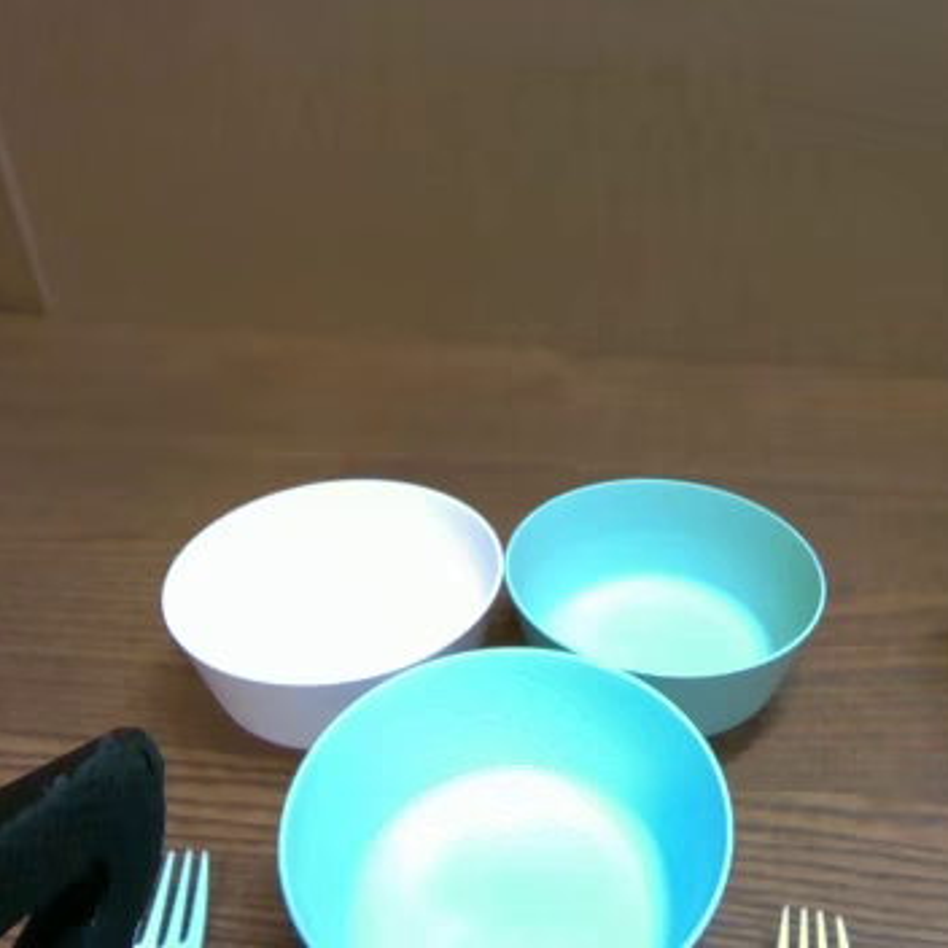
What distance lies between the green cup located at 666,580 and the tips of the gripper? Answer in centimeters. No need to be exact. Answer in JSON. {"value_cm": 29}
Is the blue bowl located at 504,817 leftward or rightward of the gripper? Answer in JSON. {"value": "left"}
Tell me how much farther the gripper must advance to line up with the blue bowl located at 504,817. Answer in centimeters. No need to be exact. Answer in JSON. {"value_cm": 13}
